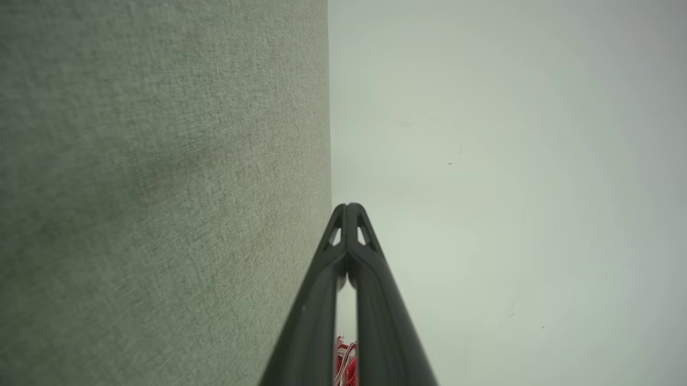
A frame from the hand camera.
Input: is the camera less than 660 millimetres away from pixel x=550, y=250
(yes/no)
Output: Yes
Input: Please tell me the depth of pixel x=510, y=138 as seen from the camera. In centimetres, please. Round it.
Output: Roughly 32 centimetres.
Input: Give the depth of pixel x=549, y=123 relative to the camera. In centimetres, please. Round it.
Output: Roughly 31 centimetres.
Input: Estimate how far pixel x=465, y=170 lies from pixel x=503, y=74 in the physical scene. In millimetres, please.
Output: Looks like 124 millimetres.
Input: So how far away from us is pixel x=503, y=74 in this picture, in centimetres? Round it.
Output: I'd say 31 centimetres.
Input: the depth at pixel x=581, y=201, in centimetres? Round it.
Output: Maybe 32 centimetres.
